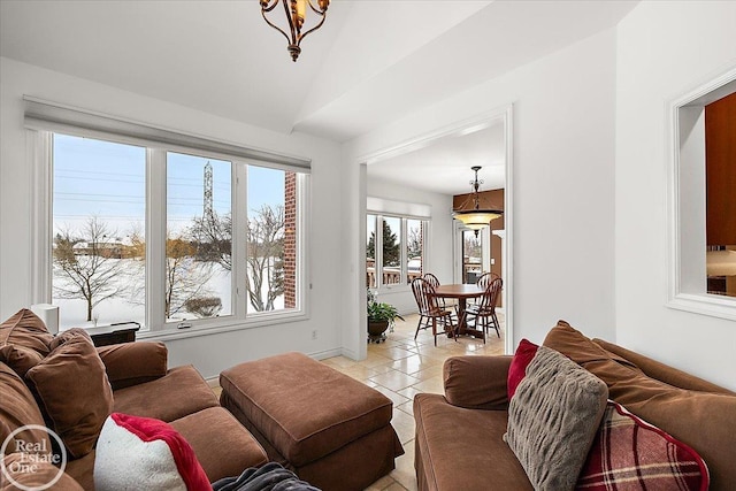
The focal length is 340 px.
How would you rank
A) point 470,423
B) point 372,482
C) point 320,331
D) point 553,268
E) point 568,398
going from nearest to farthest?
point 568,398
point 470,423
point 372,482
point 553,268
point 320,331

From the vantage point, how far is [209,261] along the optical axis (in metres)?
3.33

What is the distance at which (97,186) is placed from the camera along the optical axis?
2777 mm

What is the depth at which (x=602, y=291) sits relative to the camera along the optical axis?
2.07m

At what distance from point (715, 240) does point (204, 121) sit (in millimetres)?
3822

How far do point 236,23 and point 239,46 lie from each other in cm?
19

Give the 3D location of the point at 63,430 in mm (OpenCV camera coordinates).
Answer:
(-1182, 719, 1312)

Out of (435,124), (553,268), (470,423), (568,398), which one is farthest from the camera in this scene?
(435,124)

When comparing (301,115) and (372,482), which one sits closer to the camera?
(372,482)

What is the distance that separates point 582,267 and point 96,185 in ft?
12.2

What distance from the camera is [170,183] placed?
3113 mm

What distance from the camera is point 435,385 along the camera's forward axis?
3.28m

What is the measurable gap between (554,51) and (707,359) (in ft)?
6.51

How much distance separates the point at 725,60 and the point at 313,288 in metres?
3.57

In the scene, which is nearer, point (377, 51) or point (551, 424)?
point (551, 424)

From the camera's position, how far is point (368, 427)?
186 centimetres

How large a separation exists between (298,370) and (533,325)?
167 centimetres

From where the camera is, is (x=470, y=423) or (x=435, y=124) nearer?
(x=470, y=423)

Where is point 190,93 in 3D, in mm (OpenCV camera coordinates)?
(-1578, -1348, 2998)

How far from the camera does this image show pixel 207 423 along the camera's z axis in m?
1.60

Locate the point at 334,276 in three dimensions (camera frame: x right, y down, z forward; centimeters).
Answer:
(-42, 38, 417)

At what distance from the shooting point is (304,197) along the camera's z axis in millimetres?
3930

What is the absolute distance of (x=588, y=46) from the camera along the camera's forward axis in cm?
213
